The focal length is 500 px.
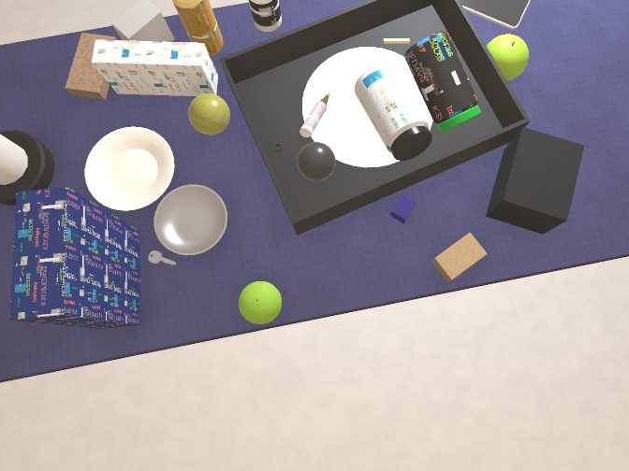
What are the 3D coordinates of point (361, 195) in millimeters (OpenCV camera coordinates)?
(72, -60, 746)

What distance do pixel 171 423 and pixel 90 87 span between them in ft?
3.706

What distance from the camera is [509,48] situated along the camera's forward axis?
2.589 feet

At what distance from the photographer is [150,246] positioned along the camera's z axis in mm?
811

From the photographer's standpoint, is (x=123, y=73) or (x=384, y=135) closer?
(x=384, y=135)

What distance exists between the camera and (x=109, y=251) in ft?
2.296

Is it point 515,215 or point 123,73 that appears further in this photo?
point 123,73

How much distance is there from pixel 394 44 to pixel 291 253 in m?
0.417

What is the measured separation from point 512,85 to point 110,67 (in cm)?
66.7

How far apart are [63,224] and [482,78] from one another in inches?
26.46

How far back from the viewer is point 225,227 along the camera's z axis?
784 mm

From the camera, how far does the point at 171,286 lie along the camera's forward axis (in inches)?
31.26

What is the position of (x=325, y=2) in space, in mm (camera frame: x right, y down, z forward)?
(20, -426, 902)

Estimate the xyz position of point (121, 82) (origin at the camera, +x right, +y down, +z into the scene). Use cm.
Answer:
(-32.0, -25.4, 83.8)

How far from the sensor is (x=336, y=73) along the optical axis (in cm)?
85.3

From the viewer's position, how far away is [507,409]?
155.4 cm

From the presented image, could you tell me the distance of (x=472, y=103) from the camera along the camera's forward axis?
760 millimetres

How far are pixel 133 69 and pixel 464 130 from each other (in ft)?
1.799

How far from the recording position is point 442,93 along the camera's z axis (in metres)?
0.759

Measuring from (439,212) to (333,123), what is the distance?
0.232 meters
